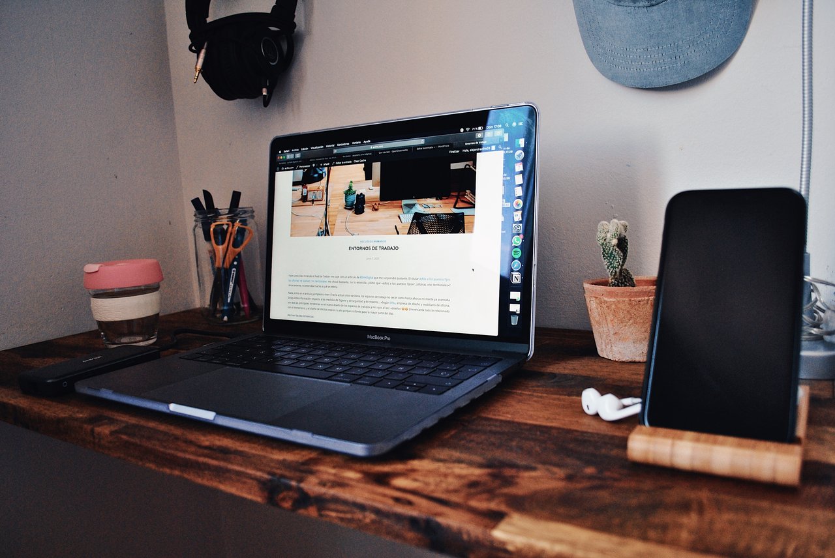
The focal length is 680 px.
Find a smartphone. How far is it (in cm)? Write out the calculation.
Pixel: (727, 313)
Edge pixels: (715, 433), (742, 190)
Span in pixels = sqrt((742 - 715)^2 + (433 - 190)^2) = 244 px
True span ≈ 13.8 cm
Distance from the camera = focal length * true span / span in pixels = 680 * 13.8 / 244 = 38.5 cm
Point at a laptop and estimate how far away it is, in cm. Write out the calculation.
Pixel: (372, 287)
Edge pixels: (215, 424), (536, 140)
Span in pixels = sqrt((536 - 215)^2 + (424 - 140)^2) = 429 px
True span ≈ 34.6 cm
Distance from the camera = focal length * true span / span in pixels = 680 * 34.6 / 429 = 54.8 cm
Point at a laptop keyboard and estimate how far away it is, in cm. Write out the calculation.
Pixel: (349, 363)
Edge pixels: (184, 355), (494, 363)
Span in pixels = sqrt((494 - 184)^2 + (363 - 355)^2) = 310 px
True span ≈ 23.6 cm
Distance from the camera = focal length * true span / span in pixels = 680 * 23.6 / 310 = 51.8 cm
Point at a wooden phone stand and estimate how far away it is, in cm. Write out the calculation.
Pixel: (723, 451)
Edge pixels: (626, 450), (802, 451)
Span in pixels = sqrt((802 - 626)^2 + (451 - 450)^2) = 176 px
True span ≈ 8.8 cm
Distance from the camera = focal length * true span / span in pixels = 680 * 8.8 / 176 = 34.0 cm
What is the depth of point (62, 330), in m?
0.747
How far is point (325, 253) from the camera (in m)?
0.622
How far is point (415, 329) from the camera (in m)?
0.566
